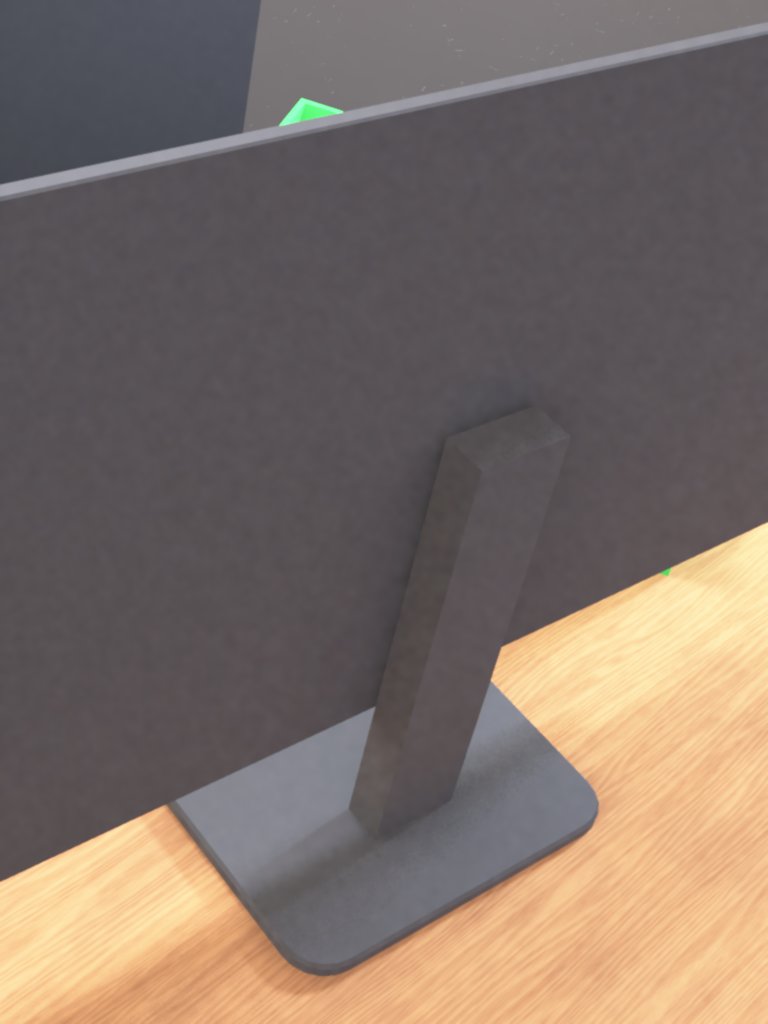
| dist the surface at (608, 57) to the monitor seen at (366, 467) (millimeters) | 199 |
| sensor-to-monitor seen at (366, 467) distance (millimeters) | 718 |
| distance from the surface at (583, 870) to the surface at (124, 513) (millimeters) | 414 |
